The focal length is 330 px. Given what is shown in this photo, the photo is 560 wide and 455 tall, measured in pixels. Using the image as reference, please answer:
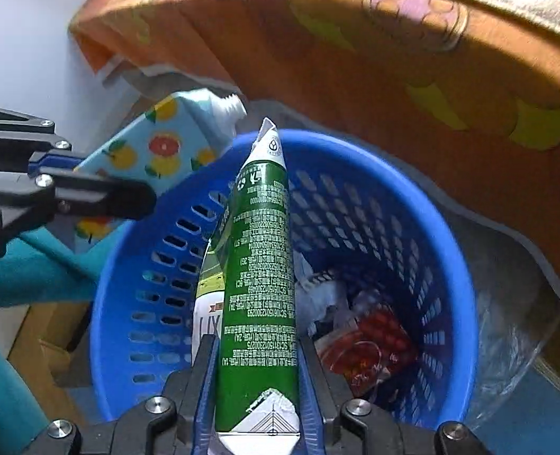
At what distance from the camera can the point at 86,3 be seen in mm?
530

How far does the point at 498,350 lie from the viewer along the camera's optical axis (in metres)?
0.288

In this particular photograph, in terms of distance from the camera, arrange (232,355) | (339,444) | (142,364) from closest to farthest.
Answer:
(339,444) → (232,355) → (142,364)

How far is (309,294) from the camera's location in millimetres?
340

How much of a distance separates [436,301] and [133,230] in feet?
0.687

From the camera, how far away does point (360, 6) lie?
135 millimetres

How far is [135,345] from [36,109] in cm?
71.9

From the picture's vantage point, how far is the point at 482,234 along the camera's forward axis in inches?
13.11

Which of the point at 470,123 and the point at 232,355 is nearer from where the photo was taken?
the point at 232,355

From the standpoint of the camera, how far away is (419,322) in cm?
29.3

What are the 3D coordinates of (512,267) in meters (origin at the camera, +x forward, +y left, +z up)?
(0.308, -0.271, -0.039)

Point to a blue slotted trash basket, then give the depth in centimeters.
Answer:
(440, 262), 13.0 centimeters

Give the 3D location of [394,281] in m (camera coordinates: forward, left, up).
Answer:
(0.323, -0.120, -0.054)

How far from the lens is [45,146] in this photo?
0.131 metres

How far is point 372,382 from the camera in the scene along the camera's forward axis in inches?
12.01

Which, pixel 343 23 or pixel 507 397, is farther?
pixel 507 397

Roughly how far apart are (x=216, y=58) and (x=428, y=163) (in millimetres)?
248

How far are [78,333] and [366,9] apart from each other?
62.7 centimetres

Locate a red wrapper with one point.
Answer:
(371,346)
